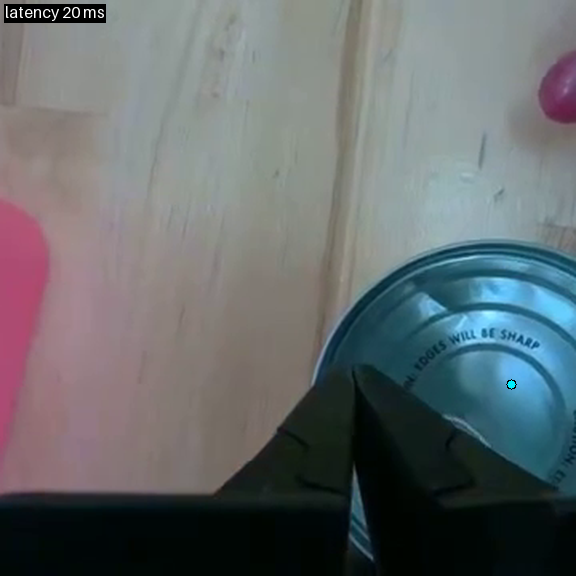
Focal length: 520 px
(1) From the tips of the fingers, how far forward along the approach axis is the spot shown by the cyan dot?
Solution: About 1.0 cm
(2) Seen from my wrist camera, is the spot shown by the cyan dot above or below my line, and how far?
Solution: Down: 0.6 cm
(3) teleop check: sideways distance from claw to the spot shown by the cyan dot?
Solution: Right: 3.8 cm
